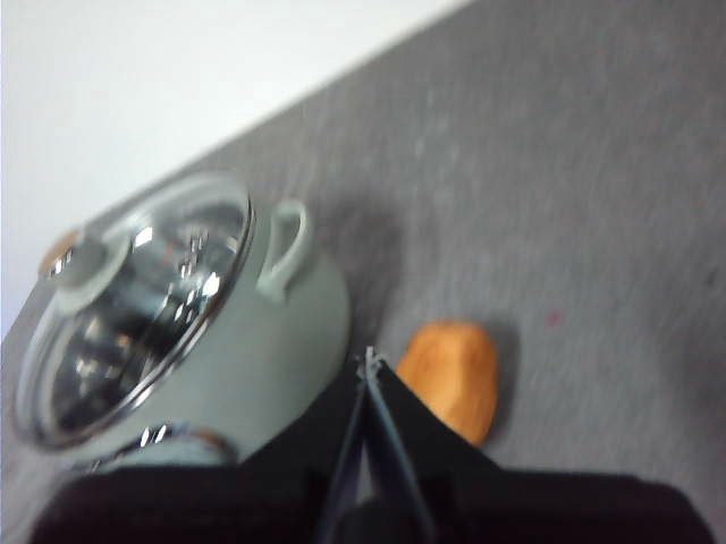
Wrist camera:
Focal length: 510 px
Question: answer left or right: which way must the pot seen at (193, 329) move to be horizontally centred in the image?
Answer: Right.

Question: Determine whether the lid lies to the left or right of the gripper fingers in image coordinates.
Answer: Left.

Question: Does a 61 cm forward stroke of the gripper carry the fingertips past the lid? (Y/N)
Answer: Y.

